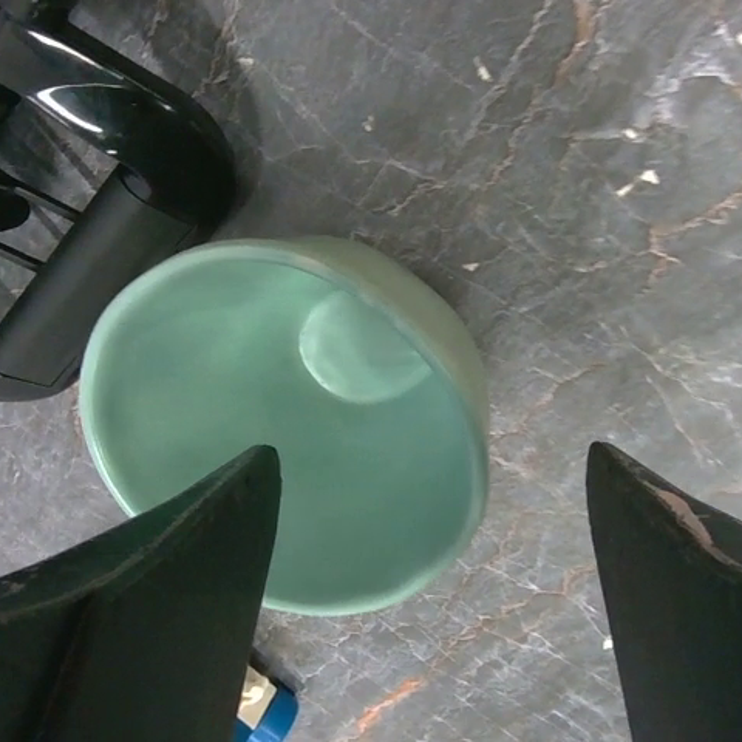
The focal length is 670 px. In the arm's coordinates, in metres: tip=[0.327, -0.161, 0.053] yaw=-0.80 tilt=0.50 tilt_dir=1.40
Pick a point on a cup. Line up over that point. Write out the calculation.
Cup: pixel (283, 416)
Going straight down, the gripper lands at: (477, 374)
Error right in the image ≈ -0.051 m
Error up in the image ≈ -0.013 m
Image right, in the arm's axes = (cos(yaw), sin(yaw)) = (cos(-0.80), sin(-0.80)) = (0.697, -0.717)
Image up, in the arm's axes = (-sin(yaw), cos(yaw)) = (0.717, 0.697)
Move = error right × image right + error up × image up = -0.051 × (0.697, -0.717) + (-0.013) × (0.717, 0.697) = (-0.045, 0.028) m
Target = tip + move = (0.327, -0.161) + (-0.045, 0.028) = (0.282, -0.133) m
Distance to move = √((-0.045)² + 0.028²) = 0.053 m
Lined up to begin with (within 0.02 m)? 0.053 ≥ 0.02, so no
